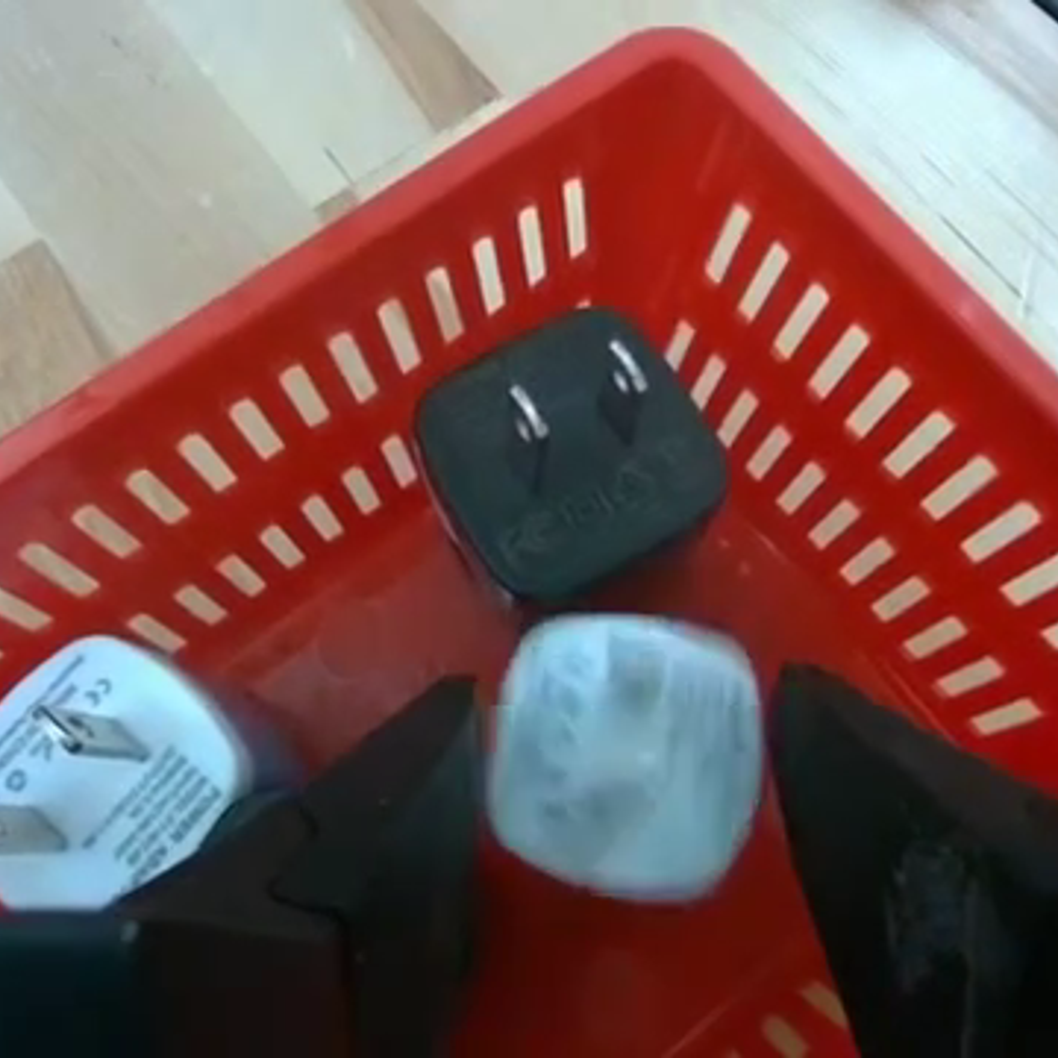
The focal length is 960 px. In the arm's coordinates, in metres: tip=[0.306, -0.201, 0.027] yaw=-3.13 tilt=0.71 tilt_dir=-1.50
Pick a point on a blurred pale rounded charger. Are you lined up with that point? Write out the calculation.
Blurred pale rounded charger: at (615, 747)
Spot straight below the gripper: (638, 704)
Error right in the image ≈ -0.003 m
Error up in the image ≈ -0.006 m
Image right, in the arm's axes = (cos(yaw), sin(yaw)) = (cos(-3.13), sin(-3.13)) = (-1.000, -0.012)
Image up, in the arm's axes = (-sin(yaw), cos(yaw)) = (0.012, -1.000)
Move = error right × image right + error up × image up = -0.003 × (-1.000, -0.012) + (-0.006) × (0.012, -1.000) = (0.003, 0.006) m
Goal = tip + move = (0.306, -0.201) + (0.003, 0.006) = (0.309, -0.195) m
Length of the move = √(0.003² + 0.006²) = 0.007 m
Lined up (within 0.02 m)? 0.007 < 0.02, so yes
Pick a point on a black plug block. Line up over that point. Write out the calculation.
Black plug block: at (568, 451)
Spot straight below the gripper: (638, 704)
Error right in the image ≈ -0.008 m
Error up in the image ≈ 0.030 m
Image right, in the arm's axes = (cos(yaw), sin(yaw)) = (cos(-3.13), sin(-3.13)) = (-1.000, -0.012)
Image up, in the arm's axes = (-sin(yaw), cos(yaw)) = (0.012, -1.000)
Move = error right × image right + error up × image up = -0.008 × (-1.000, -0.012) + 0.030 × (0.012, -1.000) = (0.008, -0.030) m
Goal = tip + move = (0.306, -0.201) + (0.008, -0.030) = (0.314, -0.231) m
Length of the move = √(0.008² + (-0.030)²) = 0.031 m
Already lined up (within 0.02 m)? 0.031 ≥ 0.02, so no
